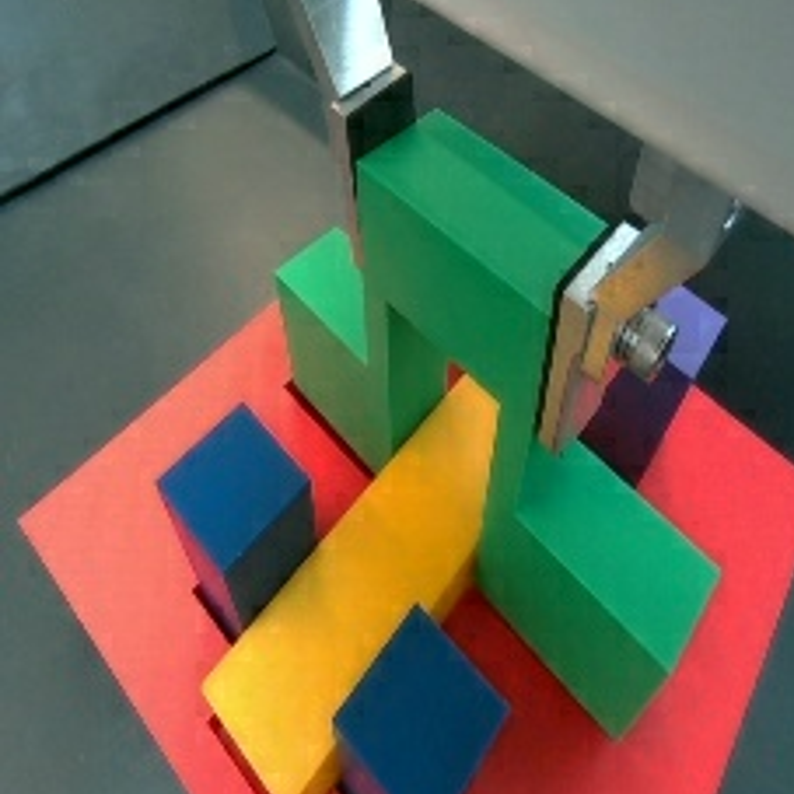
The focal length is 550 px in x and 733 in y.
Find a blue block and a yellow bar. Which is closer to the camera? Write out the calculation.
Blue block: at (417, 729), depth ≈ 12.5 cm
Yellow bar: at (410, 536), depth ≈ 17.7 cm
Compare the depths: 12.5 < 17.7
Answer: blue block
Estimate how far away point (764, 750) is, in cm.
23.9
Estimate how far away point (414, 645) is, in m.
0.13
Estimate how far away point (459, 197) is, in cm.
12.8
